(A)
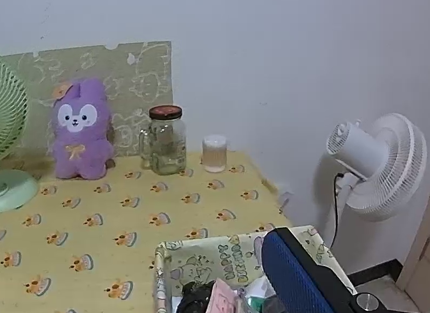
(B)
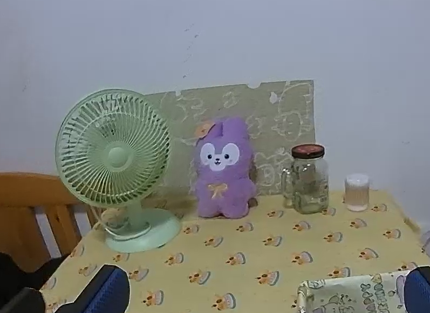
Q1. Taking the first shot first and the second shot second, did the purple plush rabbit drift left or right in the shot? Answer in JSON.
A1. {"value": "right"}

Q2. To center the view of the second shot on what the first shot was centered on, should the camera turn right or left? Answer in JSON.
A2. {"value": "right"}

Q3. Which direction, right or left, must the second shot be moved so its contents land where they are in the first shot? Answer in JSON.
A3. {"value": "left"}

